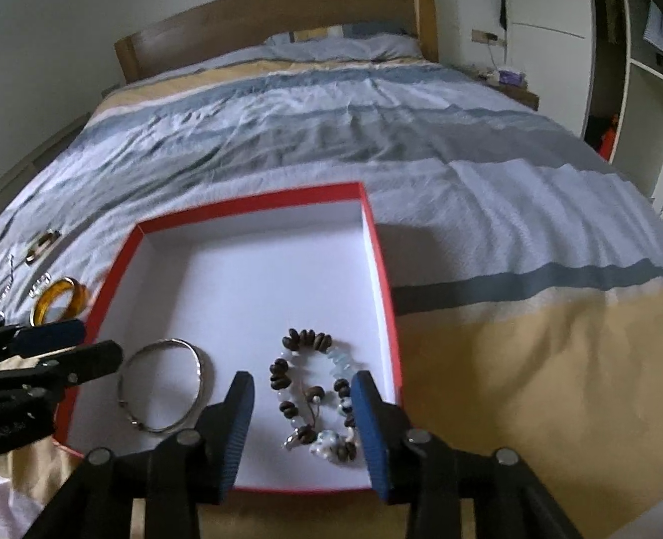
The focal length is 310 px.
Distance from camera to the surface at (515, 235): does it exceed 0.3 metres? No.
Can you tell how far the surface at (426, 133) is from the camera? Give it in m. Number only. 0.393
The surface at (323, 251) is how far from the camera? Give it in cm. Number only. 23.7
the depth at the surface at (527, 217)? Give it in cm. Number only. 23.9
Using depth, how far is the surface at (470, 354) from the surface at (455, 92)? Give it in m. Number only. 0.702
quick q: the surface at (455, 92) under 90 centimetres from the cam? Yes.
